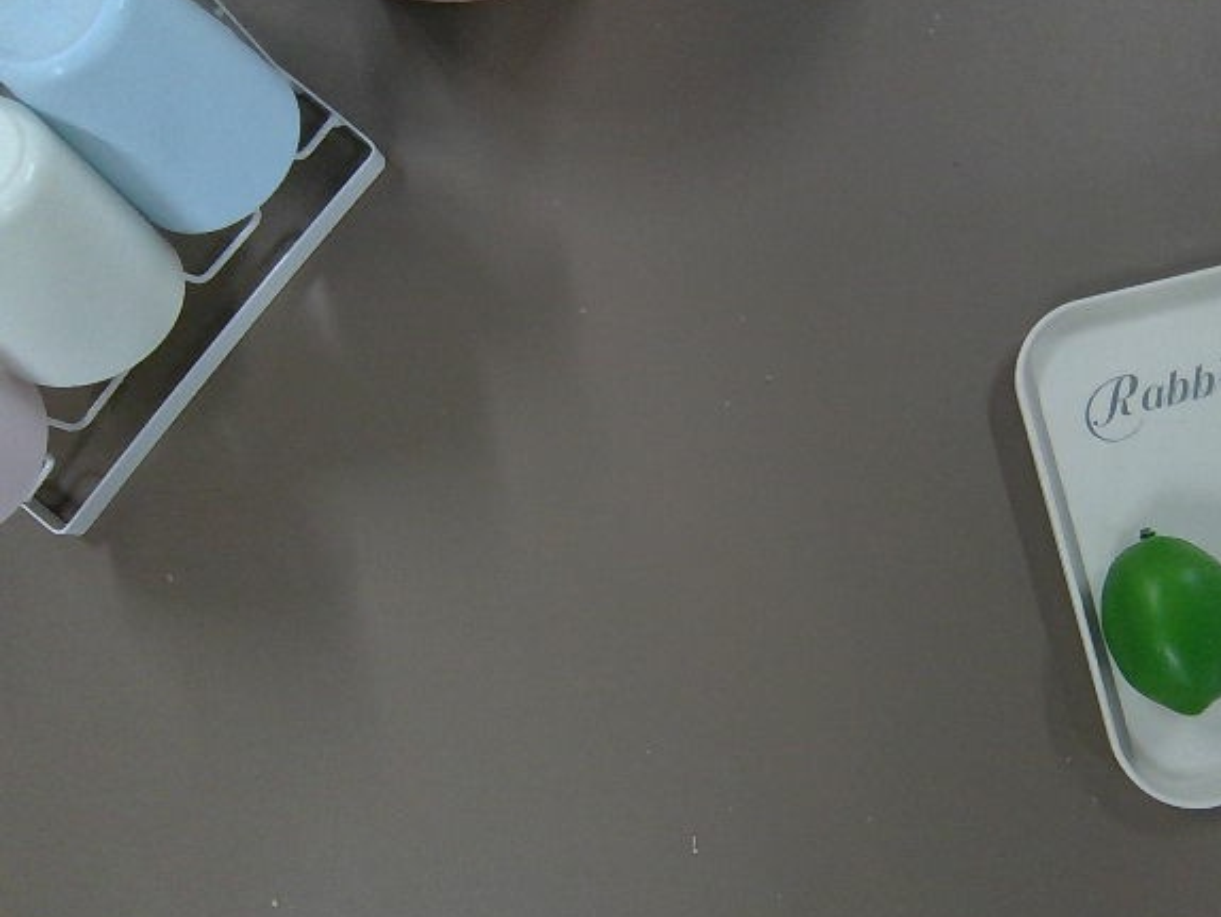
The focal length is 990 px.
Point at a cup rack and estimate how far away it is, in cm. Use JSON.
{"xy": [107, 426], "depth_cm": 45.6}
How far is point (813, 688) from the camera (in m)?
0.434
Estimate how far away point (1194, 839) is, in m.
0.421
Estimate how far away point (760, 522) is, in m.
0.440
